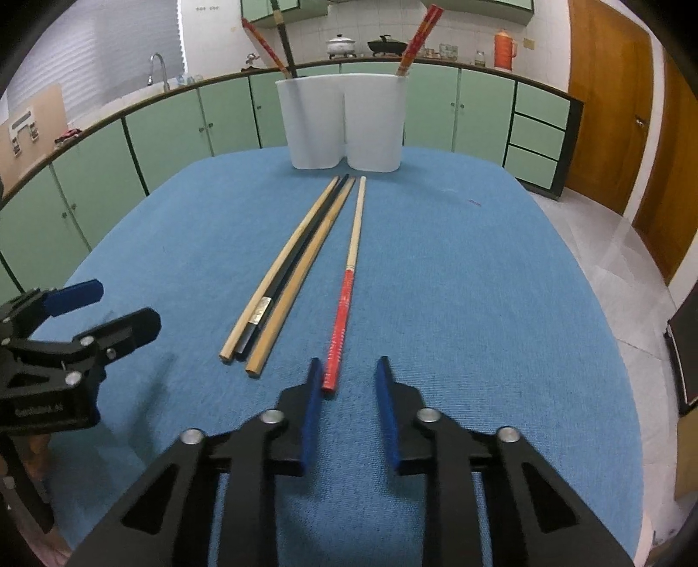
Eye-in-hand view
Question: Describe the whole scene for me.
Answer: A table with a blue cloth stands in a kitchen with green cabinets and a wooden door. Several chopsticks lie on the cloth, and two white cups at the back hold more of them. Black gripper jaws reach in from the bottom, and another black gripper is visible at the left.

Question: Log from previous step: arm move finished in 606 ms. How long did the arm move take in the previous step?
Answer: 606 ms

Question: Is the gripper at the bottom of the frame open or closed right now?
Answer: It's open

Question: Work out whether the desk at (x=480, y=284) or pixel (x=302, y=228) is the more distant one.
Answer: pixel (x=302, y=228)

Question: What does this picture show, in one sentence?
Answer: A wrist-camera view of a black gripper over a blue-covered table with chopsticks lying on it and white cups behind them, in a kitchen.

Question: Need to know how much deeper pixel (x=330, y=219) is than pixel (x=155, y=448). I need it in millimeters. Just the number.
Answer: 122

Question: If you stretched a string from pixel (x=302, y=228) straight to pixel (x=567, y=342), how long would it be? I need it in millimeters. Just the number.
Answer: 212

